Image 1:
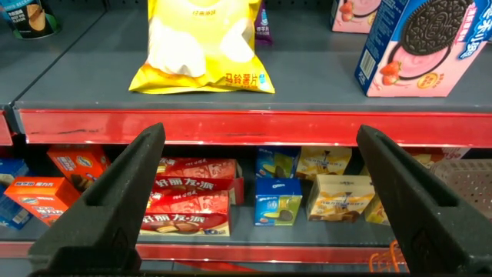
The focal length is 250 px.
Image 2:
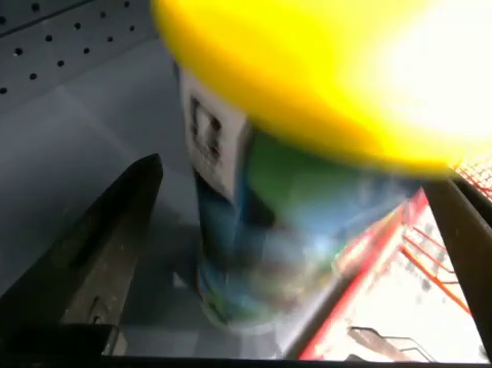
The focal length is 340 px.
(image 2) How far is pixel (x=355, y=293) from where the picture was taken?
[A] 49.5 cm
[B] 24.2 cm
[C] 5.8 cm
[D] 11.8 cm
B
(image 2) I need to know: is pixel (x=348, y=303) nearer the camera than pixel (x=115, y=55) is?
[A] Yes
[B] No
A
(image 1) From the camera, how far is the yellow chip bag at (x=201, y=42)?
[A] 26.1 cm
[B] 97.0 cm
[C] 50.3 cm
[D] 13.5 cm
A
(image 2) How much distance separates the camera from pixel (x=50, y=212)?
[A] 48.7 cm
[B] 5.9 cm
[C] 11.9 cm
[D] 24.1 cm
D
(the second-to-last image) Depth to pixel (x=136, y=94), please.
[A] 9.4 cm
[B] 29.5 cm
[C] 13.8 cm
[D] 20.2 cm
B
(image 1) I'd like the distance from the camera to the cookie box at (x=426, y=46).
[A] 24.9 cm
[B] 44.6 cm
A
